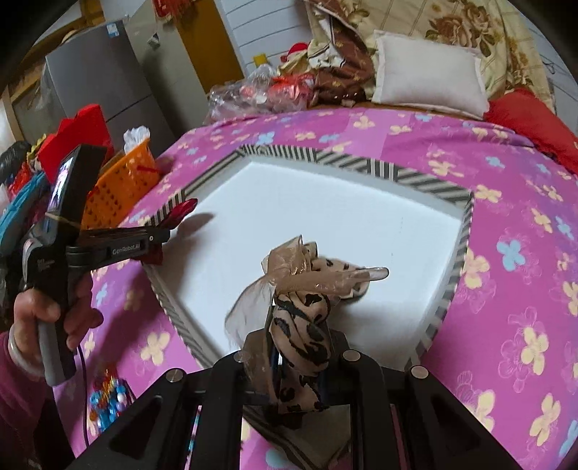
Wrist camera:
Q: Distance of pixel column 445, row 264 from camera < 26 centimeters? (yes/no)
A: yes
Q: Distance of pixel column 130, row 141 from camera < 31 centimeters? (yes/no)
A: no
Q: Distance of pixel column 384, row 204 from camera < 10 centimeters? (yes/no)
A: no
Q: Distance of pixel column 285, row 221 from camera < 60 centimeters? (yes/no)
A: yes
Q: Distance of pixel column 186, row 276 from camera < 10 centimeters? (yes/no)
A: no
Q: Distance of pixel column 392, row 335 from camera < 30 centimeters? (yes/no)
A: yes
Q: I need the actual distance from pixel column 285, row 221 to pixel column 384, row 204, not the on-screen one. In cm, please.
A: Best guess: 10.3 centimeters.
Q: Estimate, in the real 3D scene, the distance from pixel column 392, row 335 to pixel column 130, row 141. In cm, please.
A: I'd say 63.2 centimeters.
